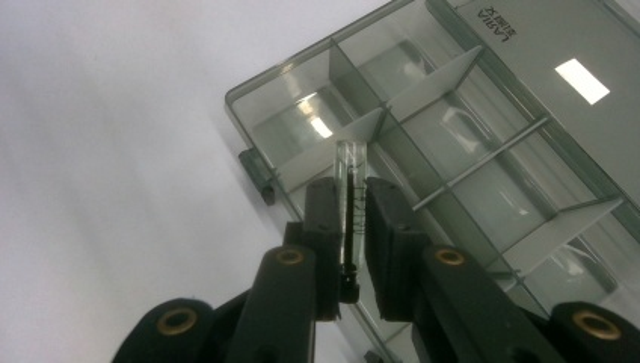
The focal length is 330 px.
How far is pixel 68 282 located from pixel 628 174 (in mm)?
325

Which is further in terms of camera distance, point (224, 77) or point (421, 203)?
point (224, 77)

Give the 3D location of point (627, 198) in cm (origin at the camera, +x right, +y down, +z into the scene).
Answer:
(13.5, 0.8, 14.3)

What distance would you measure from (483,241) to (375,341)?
6.6 centimetres

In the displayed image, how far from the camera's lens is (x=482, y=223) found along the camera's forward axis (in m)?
0.185

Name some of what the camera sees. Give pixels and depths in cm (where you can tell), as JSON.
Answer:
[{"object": "box", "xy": [281, 85], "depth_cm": 18.2}, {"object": "small clear tube", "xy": [352, 161]}]

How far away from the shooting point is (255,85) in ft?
0.557

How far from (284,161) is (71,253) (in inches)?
5.14

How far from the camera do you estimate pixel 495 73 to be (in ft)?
0.570

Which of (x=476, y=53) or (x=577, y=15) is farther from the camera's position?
(x=577, y=15)

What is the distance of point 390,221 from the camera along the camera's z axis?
0.076m

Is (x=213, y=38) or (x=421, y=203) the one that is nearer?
(x=421, y=203)

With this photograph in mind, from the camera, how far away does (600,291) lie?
17.5 centimetres

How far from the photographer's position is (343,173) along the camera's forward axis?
0.086 m

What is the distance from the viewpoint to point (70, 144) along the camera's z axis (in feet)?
0.664

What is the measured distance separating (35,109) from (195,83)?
10.3 centimetres

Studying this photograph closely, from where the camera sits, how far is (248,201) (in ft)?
0.625

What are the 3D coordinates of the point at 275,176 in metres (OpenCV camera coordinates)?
(-0.020, -0.002, 0.151)
